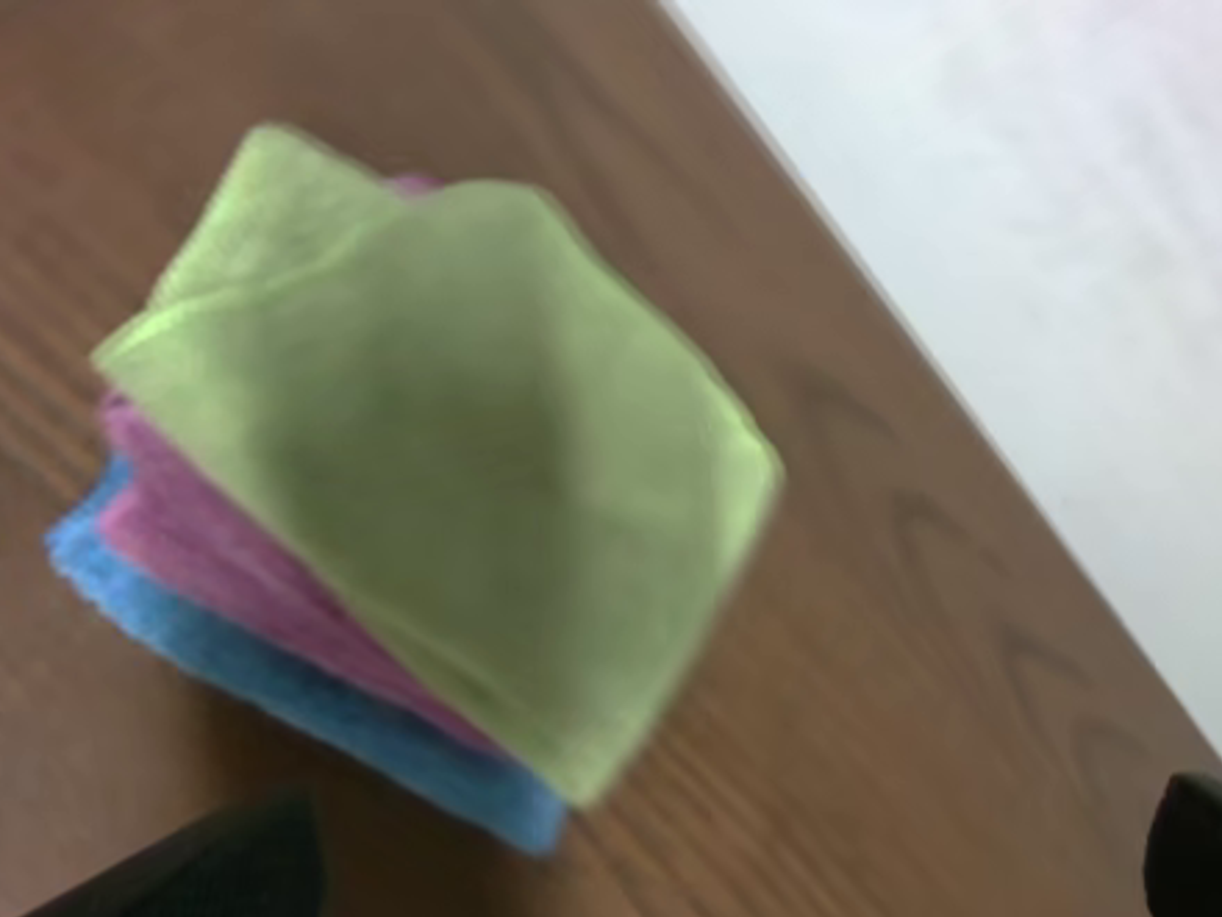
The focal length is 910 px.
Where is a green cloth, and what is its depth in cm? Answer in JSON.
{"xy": [392, 357], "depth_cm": 21.2}
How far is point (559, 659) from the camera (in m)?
0.225
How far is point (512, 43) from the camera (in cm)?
36.7
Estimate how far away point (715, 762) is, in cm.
35.8
